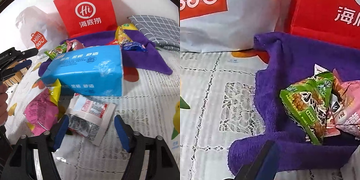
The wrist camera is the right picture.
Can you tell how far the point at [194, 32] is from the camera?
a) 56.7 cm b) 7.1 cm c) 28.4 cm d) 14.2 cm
c) 28.4 cm
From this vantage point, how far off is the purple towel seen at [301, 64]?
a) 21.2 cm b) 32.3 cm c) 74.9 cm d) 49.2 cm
b) 32.3 cm
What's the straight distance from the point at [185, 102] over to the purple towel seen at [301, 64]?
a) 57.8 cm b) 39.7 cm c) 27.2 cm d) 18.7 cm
d) 18.7 cm
